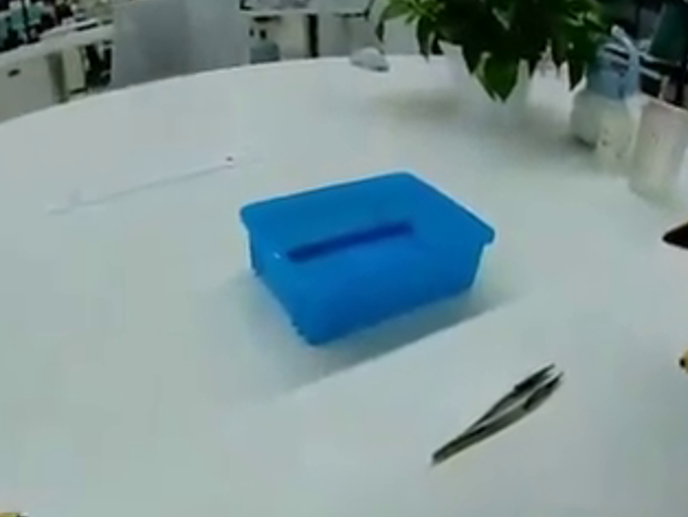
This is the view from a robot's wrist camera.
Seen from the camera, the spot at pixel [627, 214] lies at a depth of 21 inches.
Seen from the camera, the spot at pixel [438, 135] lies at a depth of 26 inches.
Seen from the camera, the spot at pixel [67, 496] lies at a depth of 8 inches.
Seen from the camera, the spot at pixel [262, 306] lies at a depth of 14 inches.
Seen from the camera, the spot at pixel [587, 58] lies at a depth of 25 inches.
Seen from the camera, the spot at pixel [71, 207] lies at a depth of 18 inches.
